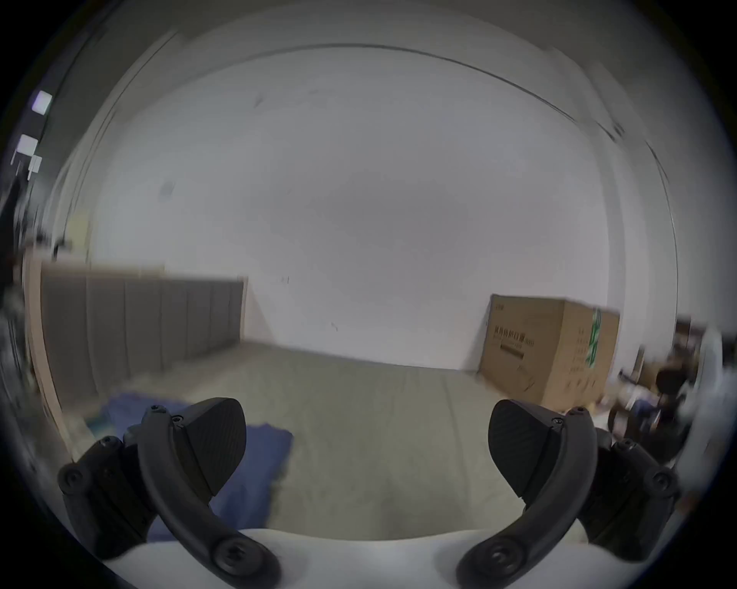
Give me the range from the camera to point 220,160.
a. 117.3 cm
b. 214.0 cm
a.

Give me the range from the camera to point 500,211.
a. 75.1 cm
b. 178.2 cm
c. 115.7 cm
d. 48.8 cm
c.

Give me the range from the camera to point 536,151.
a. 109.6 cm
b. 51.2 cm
a.

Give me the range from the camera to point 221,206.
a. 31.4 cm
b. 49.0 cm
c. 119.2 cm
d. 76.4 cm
c.

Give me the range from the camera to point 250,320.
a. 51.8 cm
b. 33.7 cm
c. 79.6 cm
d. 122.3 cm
d.

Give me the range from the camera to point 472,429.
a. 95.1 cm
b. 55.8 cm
b.

